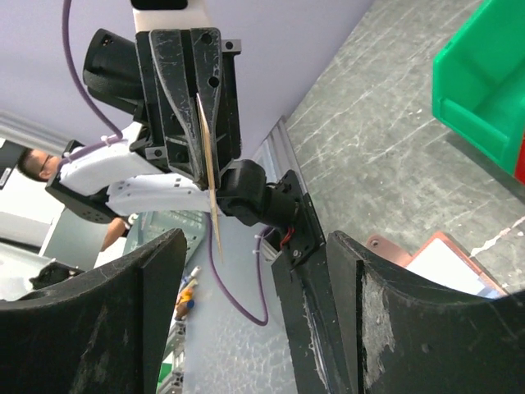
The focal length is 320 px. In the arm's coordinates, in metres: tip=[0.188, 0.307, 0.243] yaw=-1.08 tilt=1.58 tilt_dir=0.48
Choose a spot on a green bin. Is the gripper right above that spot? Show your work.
Green bin: at (478, 89)
Spot straight below the gripper: (511, 325)
Gap right in the picture ≈ 0.077 m (measured in the arm's xy plane; from this camera angle, the point appears left of the landing spot)
Gap up in the picture ≈ 0.214 m
Picture right, in the arm's axes = (cos(yaw), sin(yaw)) = (cos(-1.08), sin(-1.08)) = (0.471, -0.882)
Picture up, in the arm's axes = (-sin(yaw), cos(yaw)) = (0.882, 0.471)
Move = gap right × picture right + gap up × picture up = 0.077 × (0.471, -0.882) + 0.214 × (0.882, 0.471) = (0.225, 0.033) m
New position = tip + move = (0.188, 0.307) + (0.225, 0.033) = (0.413, 0.340) m
Length of the move = √(0.225² + 0.033²) = 0.227 m
Lined up (within 0.02 m)? 0.227 ≥ 0.02, so no
